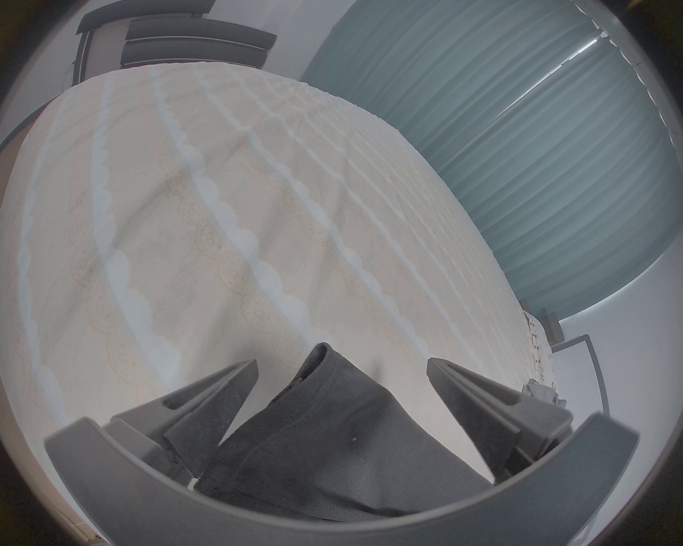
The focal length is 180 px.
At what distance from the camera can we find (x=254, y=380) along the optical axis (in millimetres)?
84

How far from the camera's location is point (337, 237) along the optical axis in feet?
0.556

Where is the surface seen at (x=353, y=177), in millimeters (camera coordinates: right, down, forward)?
(20, -136, 245)

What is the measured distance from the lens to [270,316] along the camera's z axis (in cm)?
10.7

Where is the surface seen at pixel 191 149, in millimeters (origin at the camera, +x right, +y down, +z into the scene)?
(-130, -108, 115)

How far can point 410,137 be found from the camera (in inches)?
45.69

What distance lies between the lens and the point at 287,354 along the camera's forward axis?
102 mm

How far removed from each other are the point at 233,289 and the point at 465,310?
0.326m

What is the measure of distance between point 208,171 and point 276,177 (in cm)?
6.2

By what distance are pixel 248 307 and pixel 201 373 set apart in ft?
0.146

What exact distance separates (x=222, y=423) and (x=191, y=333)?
49mm

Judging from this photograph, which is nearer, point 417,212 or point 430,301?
point 430,301

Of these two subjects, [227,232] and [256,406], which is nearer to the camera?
[256,406]

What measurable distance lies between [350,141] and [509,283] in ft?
5.424

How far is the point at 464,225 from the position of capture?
0.616 m

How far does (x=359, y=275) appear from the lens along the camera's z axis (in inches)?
6.50

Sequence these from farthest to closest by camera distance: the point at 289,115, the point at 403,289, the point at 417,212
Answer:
the point at 417,212 → the point at 289,115 → the point at 403,289

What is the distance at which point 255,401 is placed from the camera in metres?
0.080

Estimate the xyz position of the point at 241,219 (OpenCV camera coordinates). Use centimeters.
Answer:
(-7.1, -3.9, 12.1)

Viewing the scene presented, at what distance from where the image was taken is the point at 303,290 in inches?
5.00

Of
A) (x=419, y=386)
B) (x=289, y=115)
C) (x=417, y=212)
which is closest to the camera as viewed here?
(x=419, y=386)

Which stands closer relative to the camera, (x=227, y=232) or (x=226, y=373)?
(x=226, y=373)

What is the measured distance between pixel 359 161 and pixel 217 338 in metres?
0.324
